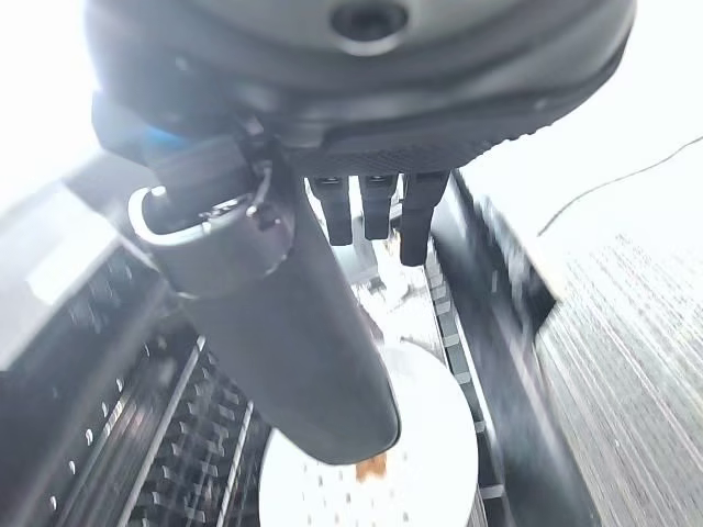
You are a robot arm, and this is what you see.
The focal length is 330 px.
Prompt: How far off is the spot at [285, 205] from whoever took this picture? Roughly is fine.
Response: roughly 62 millimeters

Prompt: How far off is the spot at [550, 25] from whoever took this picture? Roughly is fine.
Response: roughly 41 millimeters

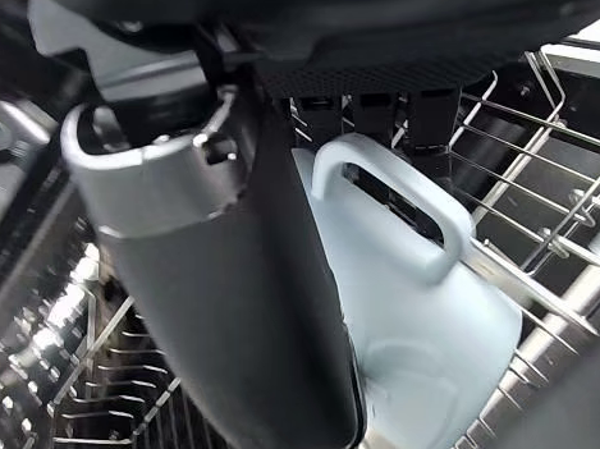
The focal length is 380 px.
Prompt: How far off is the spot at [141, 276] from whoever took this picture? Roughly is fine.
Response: roughly 67 millimeters

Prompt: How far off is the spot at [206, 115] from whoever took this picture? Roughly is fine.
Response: roughly 58 millimeters

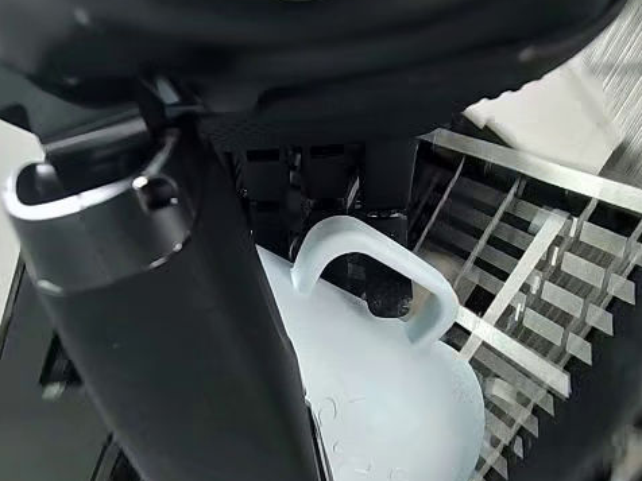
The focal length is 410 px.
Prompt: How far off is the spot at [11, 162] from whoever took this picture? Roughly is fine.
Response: roughly 190 millimeters

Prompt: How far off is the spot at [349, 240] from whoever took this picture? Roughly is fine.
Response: roughly 121 millimeters

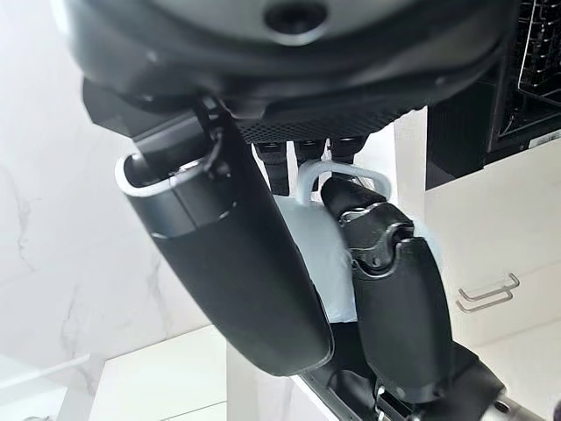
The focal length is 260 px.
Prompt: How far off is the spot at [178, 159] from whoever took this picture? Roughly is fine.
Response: roughly 62 millimeters

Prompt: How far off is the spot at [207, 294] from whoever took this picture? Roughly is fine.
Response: roughly 76 millimeters

